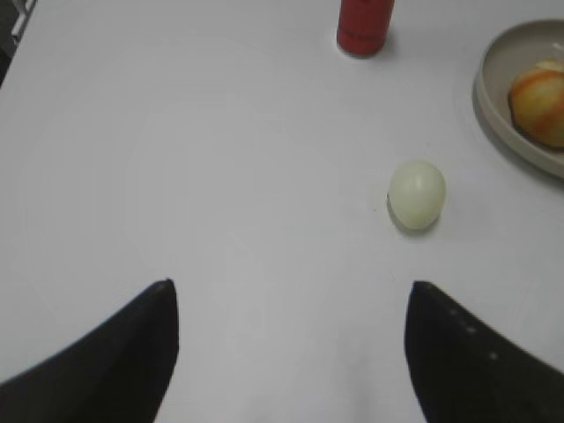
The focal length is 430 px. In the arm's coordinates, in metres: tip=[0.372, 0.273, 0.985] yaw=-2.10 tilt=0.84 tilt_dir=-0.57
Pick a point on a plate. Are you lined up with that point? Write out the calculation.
Plate: pixel (499, 109)
Going straight down, the gripper lands at: (272, 386)
Gap right in the picture ≈ 0.229 m
Gap up in the picture ≈ 0.266 m
Picture right, in the arm's axes = (cos(yaw), sin(yaw)) = (cos(-2.10), sin(-2.10)) = (-0.505, -0.863)
Picture up, in the arm's axes = (-sin(yaw), cos(yaw)) = (0.863, -0.505)
Move = gap right * picture right + gap up * picture up = 0.229 * (-0.505, -0.863) + 0.266 * (0.863, -0.505) = (0.114, -0.332) m
Goal = tip + move = (0.372, 0.273) + (0.114, -0.332) = (0.486, -0.059) m
Distance to move = sqrt(0.114^2 + (-0.332)^2) = 0.351 m
Lined up (within 0.02 m)? 0.351 >= 0.02, so no
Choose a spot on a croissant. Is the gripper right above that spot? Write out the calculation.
Croissant: pixel (539, 106)
Going straight down, the gripper lands at: (272, 386)
Gap right in the picture ≈ 0.244 m
Gap up in the picture ≈ 0.242 m
Picture right, in the arm's axes = (cos(yaw), sin(yaw)) = (cos(-2.10), sin(-2.10)) = (-0.505, -0.863)
Picture up, in the arm's axes = (-sin(yaw), cos(yaw)) = (0.863, -0.505)
Move = gap right * picture right + gap up * picture up = 0.244 * (-0.505, -0.863) + 0.242 * (0.863, -0.505) = (0.086, -0.333) m
Goal = tip + move = (0.372, 0.273) + (0.086, -0.333) = (0.458, -0.060) m
Distance to move = sqrt(0.086^2 + (-0.333)^2) = 0.344 m
Lined up (within 0.02 m)? 0.344 >= 0.02, so no
